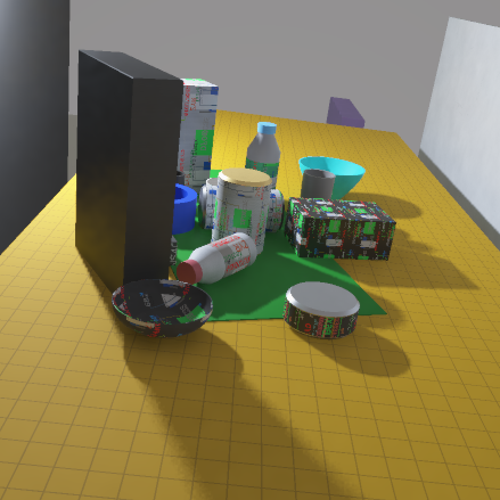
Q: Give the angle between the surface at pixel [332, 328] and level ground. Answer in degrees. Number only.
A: 90
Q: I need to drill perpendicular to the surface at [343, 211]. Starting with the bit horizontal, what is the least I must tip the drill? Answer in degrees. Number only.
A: 90
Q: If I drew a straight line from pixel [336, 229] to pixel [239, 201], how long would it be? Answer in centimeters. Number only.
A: 15.3
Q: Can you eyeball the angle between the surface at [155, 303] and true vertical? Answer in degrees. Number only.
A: 57
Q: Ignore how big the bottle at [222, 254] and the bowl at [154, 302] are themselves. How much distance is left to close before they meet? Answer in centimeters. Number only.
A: 3.7
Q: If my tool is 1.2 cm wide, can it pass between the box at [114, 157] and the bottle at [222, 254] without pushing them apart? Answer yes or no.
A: yes
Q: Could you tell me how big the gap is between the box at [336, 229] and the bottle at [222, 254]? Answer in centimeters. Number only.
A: 9.3
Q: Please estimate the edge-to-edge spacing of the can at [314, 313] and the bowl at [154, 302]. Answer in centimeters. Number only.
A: 8.8
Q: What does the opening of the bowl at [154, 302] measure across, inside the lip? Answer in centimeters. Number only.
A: 10.4
